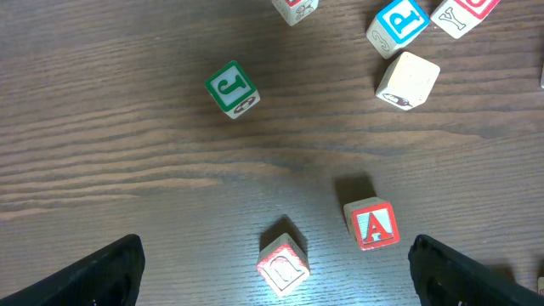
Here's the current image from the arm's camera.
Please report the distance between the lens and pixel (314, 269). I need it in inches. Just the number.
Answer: 9.0
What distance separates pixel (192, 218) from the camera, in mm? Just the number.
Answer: 235
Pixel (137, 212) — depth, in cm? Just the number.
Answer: 23.8
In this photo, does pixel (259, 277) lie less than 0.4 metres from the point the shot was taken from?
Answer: Yes
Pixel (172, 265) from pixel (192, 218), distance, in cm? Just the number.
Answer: 4.3
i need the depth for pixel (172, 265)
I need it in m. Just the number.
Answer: 0.235
